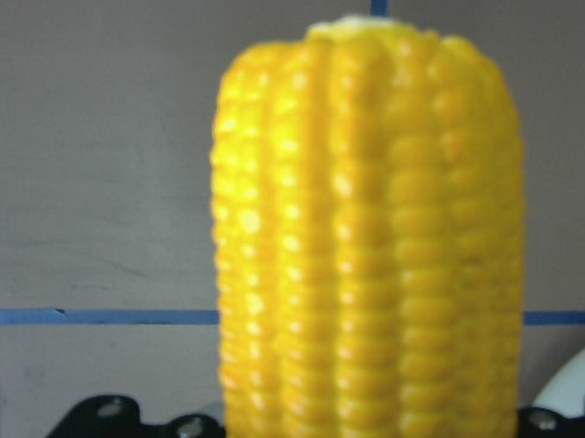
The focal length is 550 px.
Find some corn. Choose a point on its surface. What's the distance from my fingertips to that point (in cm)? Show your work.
Where the fingertips would meet: at (350, 368), depth ≈ 16.0 cm
Corn: at (369, 204), depth ≈ 8.6 cm
Forward = object depth - fingertip depth = 8.6 - 16.0 = -7.4 cm
Right of the fingertips ≈ -0.2 cm
Down from the fingertips ≈ -5.3 cm
Total distance = sqrt(forward^2 + right^2 + down^2) = sqrt((-7.4)^2 + (-0.2)^2 + (-5.3)^2) = 9.1 cm
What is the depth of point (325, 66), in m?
0.088
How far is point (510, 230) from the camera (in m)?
0.094
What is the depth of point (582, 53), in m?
0.320
